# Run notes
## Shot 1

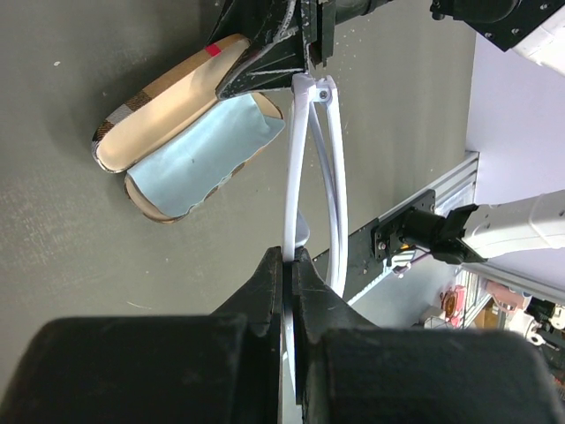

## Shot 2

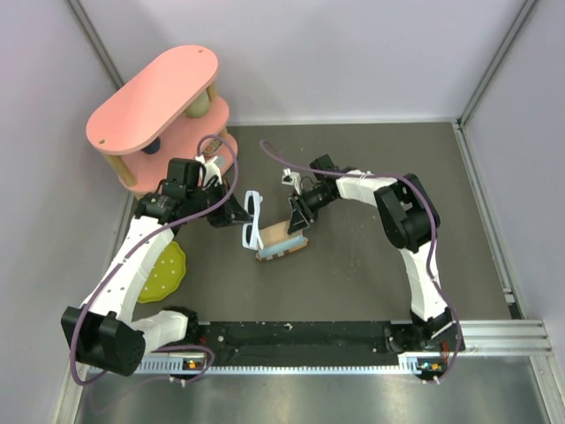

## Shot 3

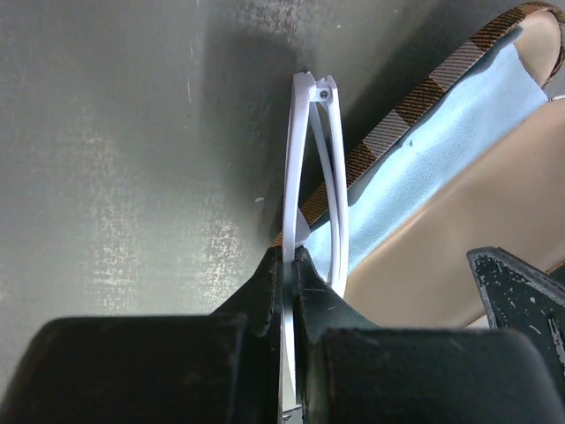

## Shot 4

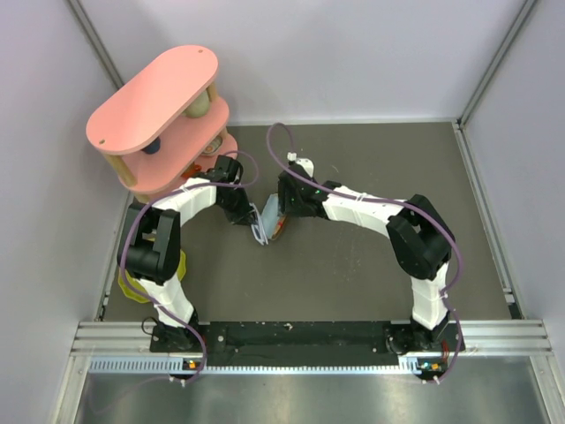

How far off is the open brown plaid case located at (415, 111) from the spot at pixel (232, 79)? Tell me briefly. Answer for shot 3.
It comes to 69 millimetres.
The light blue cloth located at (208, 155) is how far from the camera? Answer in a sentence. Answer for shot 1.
The camera is 313 millimetres from the light blue cloth located at (208, 155).
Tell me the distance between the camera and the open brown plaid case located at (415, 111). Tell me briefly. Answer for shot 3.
That's 129 millimetres.
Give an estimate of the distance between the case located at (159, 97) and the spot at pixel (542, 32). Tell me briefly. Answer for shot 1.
Somewhere around 266 millimetres.
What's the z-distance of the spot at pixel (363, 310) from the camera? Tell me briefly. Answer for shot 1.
About 621 millimetres from the camera.
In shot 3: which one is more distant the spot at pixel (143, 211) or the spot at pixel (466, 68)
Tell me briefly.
The spot at pixel (143, 211) is farther.
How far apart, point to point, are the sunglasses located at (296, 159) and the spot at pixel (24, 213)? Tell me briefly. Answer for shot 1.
It comes to 247 millimetres.
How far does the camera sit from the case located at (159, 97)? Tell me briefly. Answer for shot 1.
Maybe 248 millimetres.
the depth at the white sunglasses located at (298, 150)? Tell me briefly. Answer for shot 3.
About 105 millimetres.
